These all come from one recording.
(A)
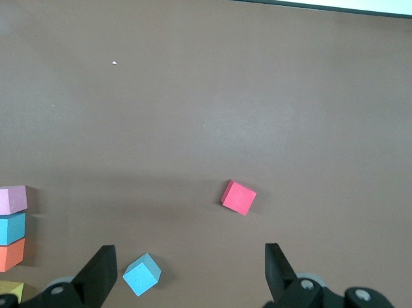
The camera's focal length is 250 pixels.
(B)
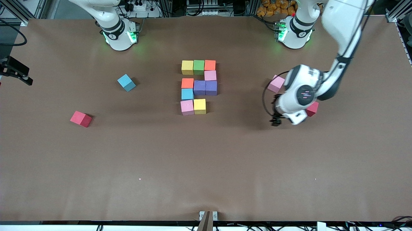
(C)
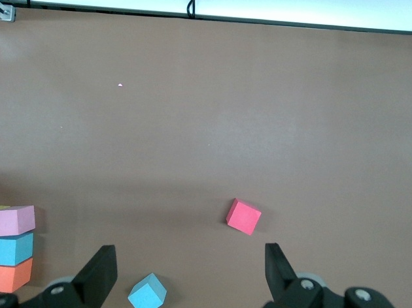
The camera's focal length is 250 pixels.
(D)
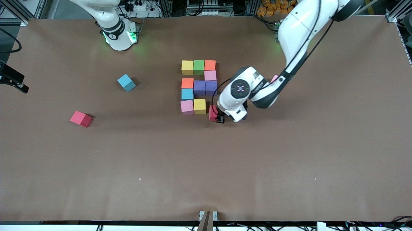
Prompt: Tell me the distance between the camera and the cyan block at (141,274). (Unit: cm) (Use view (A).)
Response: It's 58.3 centimeters away.

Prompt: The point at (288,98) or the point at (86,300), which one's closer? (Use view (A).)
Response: Should be the point at (86,300).

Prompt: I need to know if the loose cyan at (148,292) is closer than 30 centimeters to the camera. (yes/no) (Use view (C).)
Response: No

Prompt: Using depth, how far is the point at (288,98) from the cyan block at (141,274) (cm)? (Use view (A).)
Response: Somewhere around 55.2 centimeters.

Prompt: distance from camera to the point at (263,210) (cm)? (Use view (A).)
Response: It's about 64.2 centimeters away.

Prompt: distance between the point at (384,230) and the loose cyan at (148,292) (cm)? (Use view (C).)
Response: Straight line: 59.9 centimeters.

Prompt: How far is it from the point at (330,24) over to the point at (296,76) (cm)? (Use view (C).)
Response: About 15.4 centimeters.

